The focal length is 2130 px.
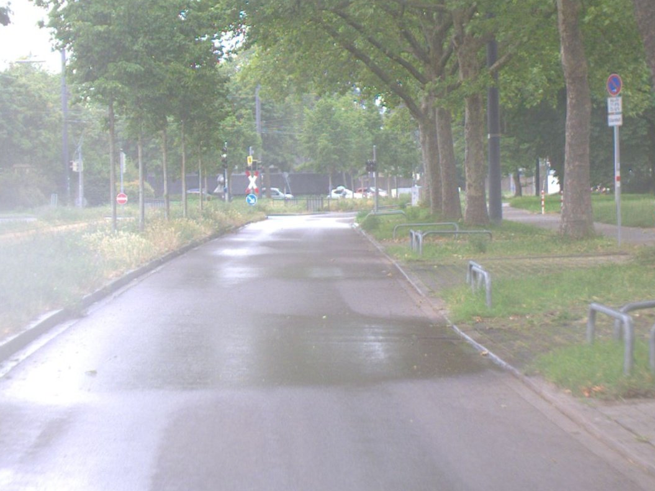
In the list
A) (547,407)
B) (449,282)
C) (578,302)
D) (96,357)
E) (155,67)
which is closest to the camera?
(547,407)

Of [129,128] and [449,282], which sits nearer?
[449,282]

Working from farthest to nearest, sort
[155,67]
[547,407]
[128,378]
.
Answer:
[155,67] > [128,378] > [547,407]

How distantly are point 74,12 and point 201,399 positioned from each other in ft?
85.5

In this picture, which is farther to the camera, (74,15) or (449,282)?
(74,15)

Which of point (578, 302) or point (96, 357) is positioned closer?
point (96, 357)

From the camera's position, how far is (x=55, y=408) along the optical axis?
1430 centimetres

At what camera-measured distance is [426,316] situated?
81.7 ft

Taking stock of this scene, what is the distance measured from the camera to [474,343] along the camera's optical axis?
20753 mm

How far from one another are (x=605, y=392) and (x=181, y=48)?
3378cm

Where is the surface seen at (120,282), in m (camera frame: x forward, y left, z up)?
(27.35, 2.67, -0.47)

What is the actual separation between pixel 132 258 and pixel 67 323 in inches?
401

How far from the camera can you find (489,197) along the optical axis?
178 ft

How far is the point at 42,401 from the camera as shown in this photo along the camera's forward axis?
14.7 meters

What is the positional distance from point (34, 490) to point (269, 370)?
7.06m

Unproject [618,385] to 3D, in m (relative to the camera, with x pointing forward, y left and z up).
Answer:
(15.08, -2.04, -0.98)

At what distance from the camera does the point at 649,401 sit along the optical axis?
1457 centimetres

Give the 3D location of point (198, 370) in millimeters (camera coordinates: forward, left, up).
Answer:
(17031, 1029, -993)

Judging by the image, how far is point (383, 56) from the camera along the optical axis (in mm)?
71833

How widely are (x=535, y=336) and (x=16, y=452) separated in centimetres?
996

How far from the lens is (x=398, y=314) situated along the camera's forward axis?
2510cm

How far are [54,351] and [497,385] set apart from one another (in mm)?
4418

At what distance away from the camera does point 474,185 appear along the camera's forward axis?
2547 inches
